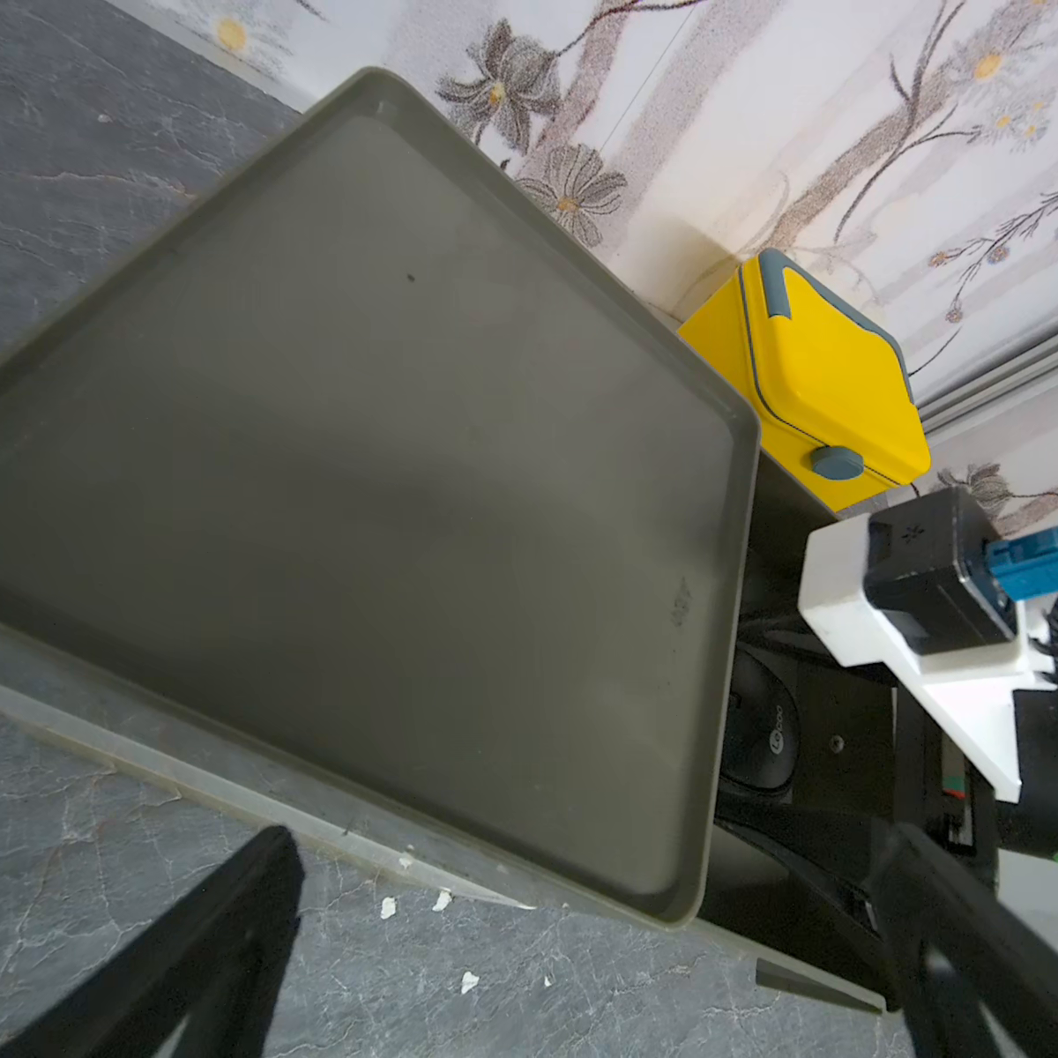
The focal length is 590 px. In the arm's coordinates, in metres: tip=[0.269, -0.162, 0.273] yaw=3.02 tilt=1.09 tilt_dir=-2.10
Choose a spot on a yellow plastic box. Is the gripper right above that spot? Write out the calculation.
Yellow plastic box: at (793, 346)
Going straight down, the gripper lands at: (441, 856)
Error right in the image ≈ 0.281 m
Error up in the image ≈ 0.331 m
Image right, in the arm's axes = (cos(yaw), sin(yaw)) = (cos(3.02), sin(3.02)) = (-0.993, 0.121)
Image up, in the arm's axes = (-sin(yaw), cos(yaw)) = (-0.121, -0.993)
Move = error right * image right + error up * image up = 0.281 * (-0.993, 0.121) + 0.331 * (-0.121, -0.993) = (-0.319, -0.295) m
New position = tip + move = (0.269, -0.162) + (-0.319, -0.295) = (-0.050, -0.457) m
Length of the move = sqrt((-0.319)^2 + (-0.295)^2) = 0.434 m
Lined up (within 0.02 m)? 0.434 >= 0.02, so no
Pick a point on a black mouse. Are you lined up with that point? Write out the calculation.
Black mouse: at (758, 743)
Going straight down, the gripper lands at: (441, 856)
Error right in the image ≈ 0.156 m
Error up in the image ≈ 0.039 m
Image right, in the arm's axes = (cos(yaw), sin(yaw)) = (cos(3.02), sin(3.02)) = (-0.993, 0.121)
Image up, in the arm's axes = (-sin(yaw), cos(yaw)) = (-0.121, -0.993)
Move = error right * image right + error up * image up = 0.156 * (-0.993, 0.121) + 0.039 * (-0.121, -0.993) = (-0.160, -0.020) m
New position = tip + move = (0.269, -0.162) + (-0.160, -0.020) = (0.109, -0.182) m
Length of the move = sqrt((-0.160)^2 + (-0.020)^2) = 0.161 m
Lined up (within 0.02 m)? 0.161 >= 0.02, so no
